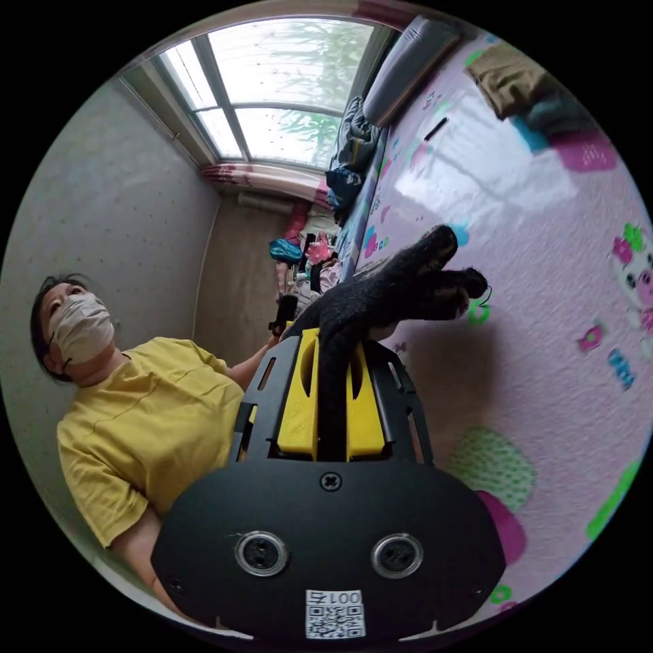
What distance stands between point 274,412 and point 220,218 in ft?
12.268

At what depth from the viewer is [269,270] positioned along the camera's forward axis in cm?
297.3

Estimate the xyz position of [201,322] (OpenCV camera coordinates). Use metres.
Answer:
(-2.308, -0.189, 3.060)

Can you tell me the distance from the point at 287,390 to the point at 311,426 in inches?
0.77

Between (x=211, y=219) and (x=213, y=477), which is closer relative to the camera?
(x=213, y=477)

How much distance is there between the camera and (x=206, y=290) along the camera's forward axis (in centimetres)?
294.2

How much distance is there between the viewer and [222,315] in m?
3.077

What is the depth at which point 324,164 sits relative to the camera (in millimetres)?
1983

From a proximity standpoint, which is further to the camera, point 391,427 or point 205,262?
point 205,262

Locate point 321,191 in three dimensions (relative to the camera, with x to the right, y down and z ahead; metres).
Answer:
(-0.083, -1.777, 2.042)

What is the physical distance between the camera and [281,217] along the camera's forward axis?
277.8 cm

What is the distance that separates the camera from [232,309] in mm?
3066

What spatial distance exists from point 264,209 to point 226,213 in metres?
0.694

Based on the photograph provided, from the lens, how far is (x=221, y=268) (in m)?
2.880

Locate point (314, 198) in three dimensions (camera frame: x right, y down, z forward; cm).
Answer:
(-17.7, -177.4, 217.6)

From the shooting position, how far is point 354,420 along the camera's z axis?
68 millimetres

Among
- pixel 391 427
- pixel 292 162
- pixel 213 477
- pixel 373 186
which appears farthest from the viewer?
pixel 292 162

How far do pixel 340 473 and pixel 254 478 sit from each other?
2.5 centimetres

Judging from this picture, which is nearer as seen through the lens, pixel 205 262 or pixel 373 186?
pixel 373 186

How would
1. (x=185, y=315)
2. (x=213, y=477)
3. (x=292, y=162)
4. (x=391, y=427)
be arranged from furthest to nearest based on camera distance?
(x=185, y=315) > (x=292, y=162) > (x=391, y=427) > (x=213, y=477)

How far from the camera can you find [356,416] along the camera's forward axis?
2.71 inches

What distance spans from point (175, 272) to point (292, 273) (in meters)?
1.776

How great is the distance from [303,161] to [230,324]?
279.6 cm
